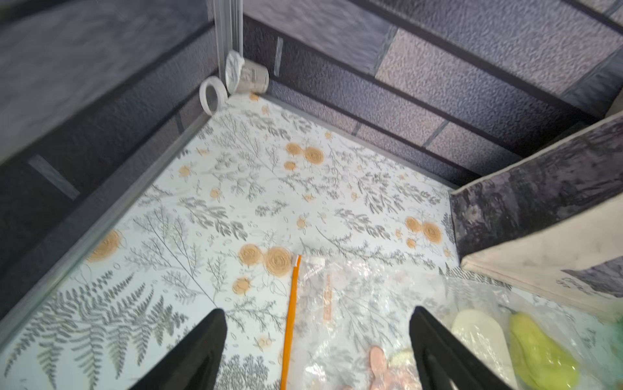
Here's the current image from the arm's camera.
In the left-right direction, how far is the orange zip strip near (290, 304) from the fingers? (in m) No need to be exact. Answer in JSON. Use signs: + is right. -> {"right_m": -0.03}
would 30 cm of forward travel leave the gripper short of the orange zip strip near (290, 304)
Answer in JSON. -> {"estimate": false}
